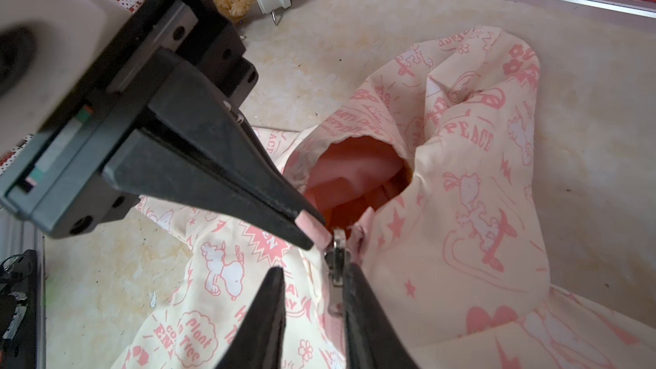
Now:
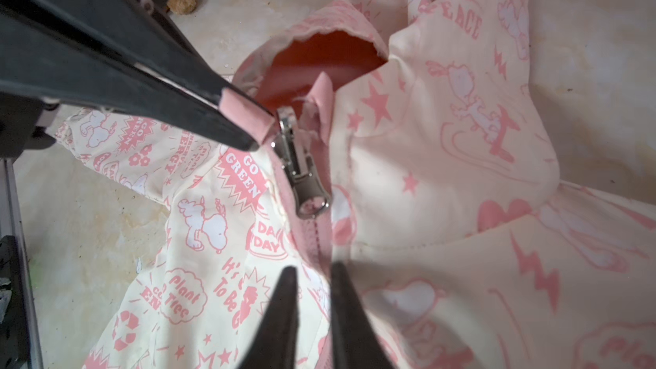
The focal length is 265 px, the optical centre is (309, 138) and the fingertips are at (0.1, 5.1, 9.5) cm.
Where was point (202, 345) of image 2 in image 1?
out of view
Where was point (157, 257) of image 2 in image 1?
[174, 295]
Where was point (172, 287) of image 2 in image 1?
[188, 330]
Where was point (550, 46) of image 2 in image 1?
[551, 146]
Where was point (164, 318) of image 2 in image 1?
[177, 360]
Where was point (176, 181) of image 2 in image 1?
[200, 222]
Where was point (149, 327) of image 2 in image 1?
[158, 365]
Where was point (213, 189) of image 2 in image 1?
[234, 235]
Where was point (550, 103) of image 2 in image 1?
[551, 199]
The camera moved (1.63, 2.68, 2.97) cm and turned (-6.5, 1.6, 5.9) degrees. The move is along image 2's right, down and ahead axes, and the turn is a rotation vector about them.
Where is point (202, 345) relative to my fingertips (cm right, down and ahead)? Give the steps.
Same point in image 1: out of view, so can't triangulate
Depth by eye ≈ 22.9 cm
Right of the camera ≈ -9.3 cm
Down from the camera ≈ 16.7 cm
Offset = (right, down, depth) − fingertips = (-9.3, 16.7, 22.9) − (0.1, 5.1, 9.5) = (-9.4, 11.6, 13.4) cm
Between the fingers? no
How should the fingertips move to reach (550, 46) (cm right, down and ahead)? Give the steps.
Same point in image 1: (551, 146)
Lens distortion: small, but non-square pixels can throw off triangulation
Depth by eye ≈ 21.2 cm
Right of the camera ≈ 19.4 cm
Down from the camera ≈ -6.9 cm
Offset = (right, down, depth) − fingertips = (19.4, -6.9, 21.2) − (0.1, 5.1, 9.5) = (19.3, -12.0, 11.7) cm
Between the fingers? no
